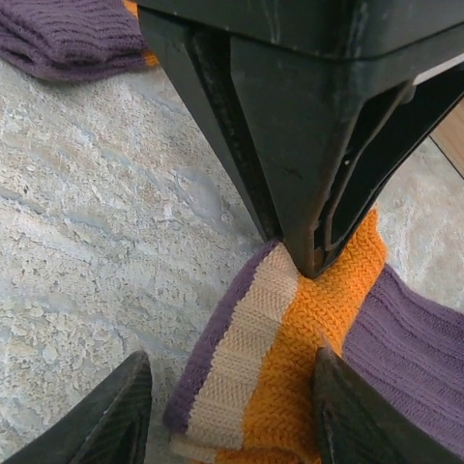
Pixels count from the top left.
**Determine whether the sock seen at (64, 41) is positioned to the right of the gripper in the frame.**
No

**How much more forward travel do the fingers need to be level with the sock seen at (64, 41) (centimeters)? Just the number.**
6.8

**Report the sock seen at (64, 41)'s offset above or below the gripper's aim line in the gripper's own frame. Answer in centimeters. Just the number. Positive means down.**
-7.5

